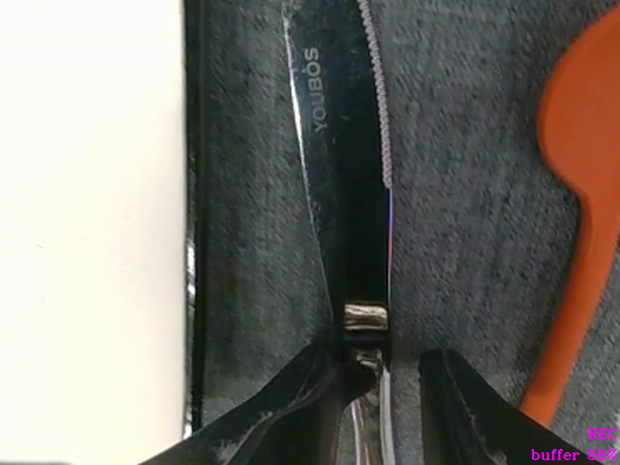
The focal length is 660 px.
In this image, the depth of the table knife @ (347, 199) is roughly 12.6 cm.
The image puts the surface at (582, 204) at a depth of 12.4 cm.
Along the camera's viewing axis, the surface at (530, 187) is 12.5 cm out.
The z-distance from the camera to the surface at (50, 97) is 11.1 cm.
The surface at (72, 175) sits 11.7 cm from the camera.
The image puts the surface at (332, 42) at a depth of 11.3 cm.
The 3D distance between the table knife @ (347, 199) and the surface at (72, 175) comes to 4.8 cm.
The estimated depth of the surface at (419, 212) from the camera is 12.9 cm.
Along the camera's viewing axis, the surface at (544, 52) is 11.3 cm out.
